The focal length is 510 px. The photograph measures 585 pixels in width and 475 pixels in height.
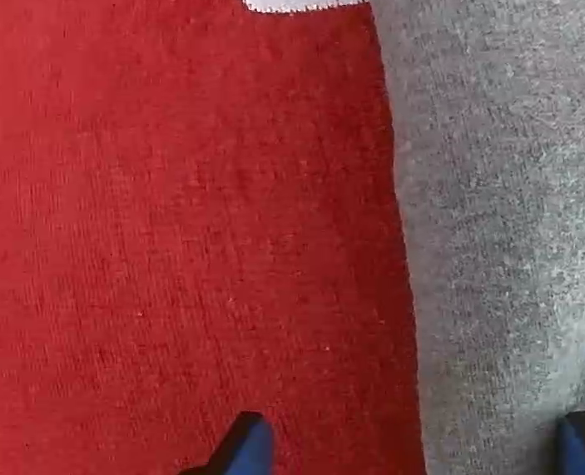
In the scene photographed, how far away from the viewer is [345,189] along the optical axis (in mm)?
135

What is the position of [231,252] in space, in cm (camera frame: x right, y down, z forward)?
(-1.6, 0.4, 13.7)

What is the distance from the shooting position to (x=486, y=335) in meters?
0.104

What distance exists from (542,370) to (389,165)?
0.217 feet

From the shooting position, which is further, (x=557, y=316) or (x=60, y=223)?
(x=60, y=223)

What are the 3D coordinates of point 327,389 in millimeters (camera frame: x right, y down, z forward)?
(8, 39, 128)

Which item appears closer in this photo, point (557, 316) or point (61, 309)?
point (557, 316)

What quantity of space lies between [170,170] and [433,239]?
2.99 inches

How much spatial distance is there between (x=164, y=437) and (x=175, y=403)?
1.1 cm

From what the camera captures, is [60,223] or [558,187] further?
[60,223]

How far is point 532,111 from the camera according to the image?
0.108m

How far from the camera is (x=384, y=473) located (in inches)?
4.81

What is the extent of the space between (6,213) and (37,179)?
16 millimetres

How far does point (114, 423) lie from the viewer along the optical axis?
135mm

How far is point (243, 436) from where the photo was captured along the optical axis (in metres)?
0.104

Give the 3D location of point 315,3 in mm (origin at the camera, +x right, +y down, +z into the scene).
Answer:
(4, -71, 144)

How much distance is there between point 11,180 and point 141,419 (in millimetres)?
87

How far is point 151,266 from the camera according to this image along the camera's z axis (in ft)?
0.459

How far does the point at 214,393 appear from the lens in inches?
5.20

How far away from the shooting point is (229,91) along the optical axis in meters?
0.144

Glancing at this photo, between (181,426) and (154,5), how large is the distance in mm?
128
